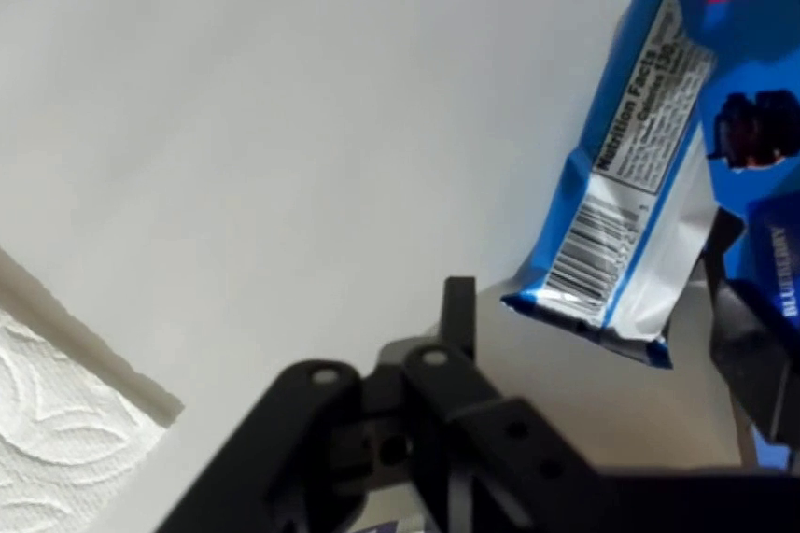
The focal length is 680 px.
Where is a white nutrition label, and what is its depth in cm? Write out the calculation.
Location: (674, 65)
Opposite edges: (632, 75), (694, 101)
Size in the image = sqrt((694 - 632)^2 + (101 - 75)^2) = 67 px
Physical size: about 1.7 cm
Distance from the camera = focal length * physical size / size in the image = 680 * 1.7 / 67 = 17.3 cm
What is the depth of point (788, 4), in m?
0.164
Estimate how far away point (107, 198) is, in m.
0.189
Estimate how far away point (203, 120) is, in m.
0.190
